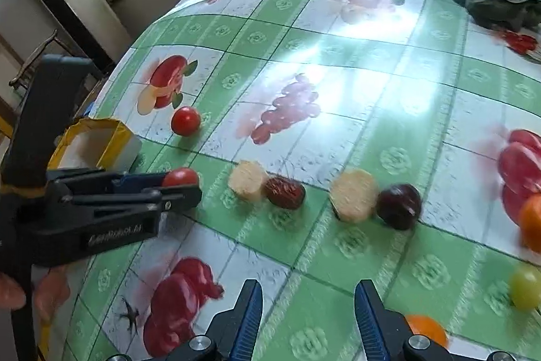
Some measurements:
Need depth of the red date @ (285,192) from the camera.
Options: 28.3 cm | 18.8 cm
18.8 cm
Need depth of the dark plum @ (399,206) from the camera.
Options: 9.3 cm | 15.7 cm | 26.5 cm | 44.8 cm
15.7 cm
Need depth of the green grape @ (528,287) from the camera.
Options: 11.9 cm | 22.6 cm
11.9 cm
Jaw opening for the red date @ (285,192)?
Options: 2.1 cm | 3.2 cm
2.1 cm
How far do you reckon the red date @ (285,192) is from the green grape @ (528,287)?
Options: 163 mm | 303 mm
163 mm
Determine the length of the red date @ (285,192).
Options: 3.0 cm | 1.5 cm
3.0 cm
